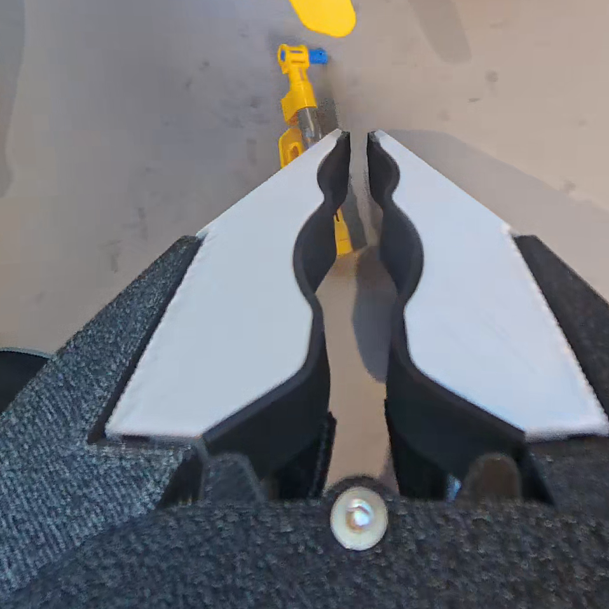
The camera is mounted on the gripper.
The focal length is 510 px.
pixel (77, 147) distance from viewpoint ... 22.1 centimetres
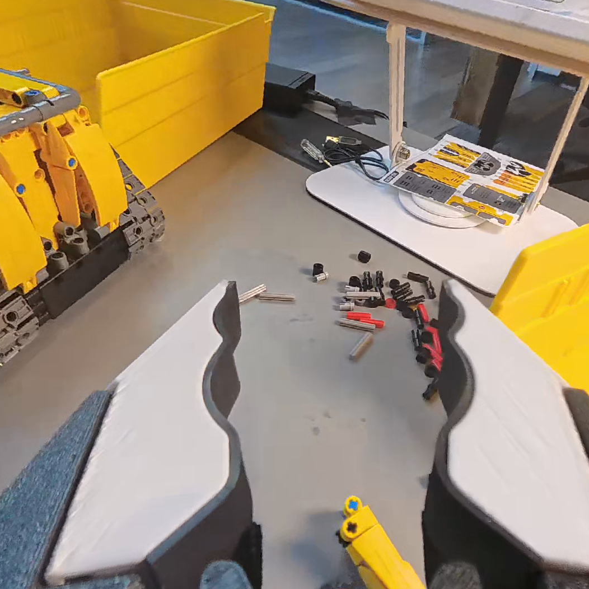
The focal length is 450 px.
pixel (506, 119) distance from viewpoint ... 259.3 centimetres
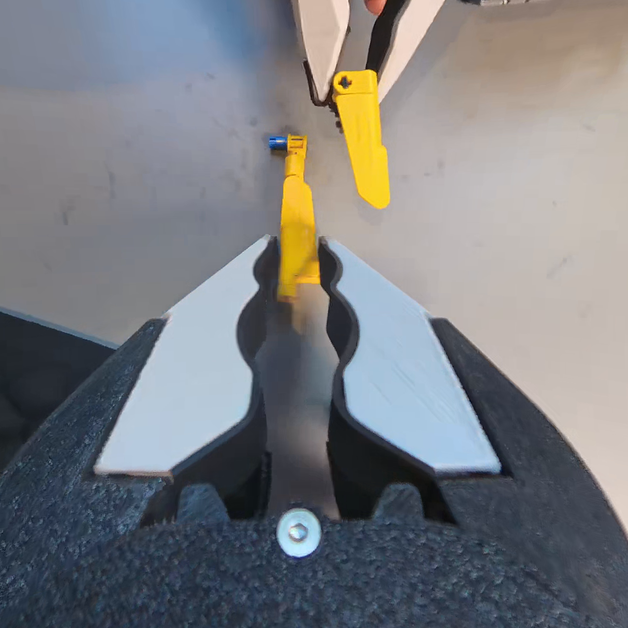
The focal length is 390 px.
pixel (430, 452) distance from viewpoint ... 6.9 centimetres
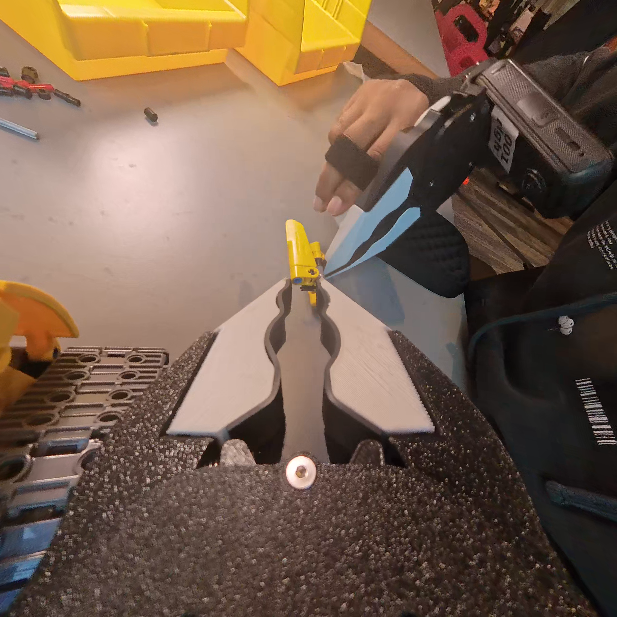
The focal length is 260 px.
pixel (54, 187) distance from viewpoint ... 17.4 centimetres
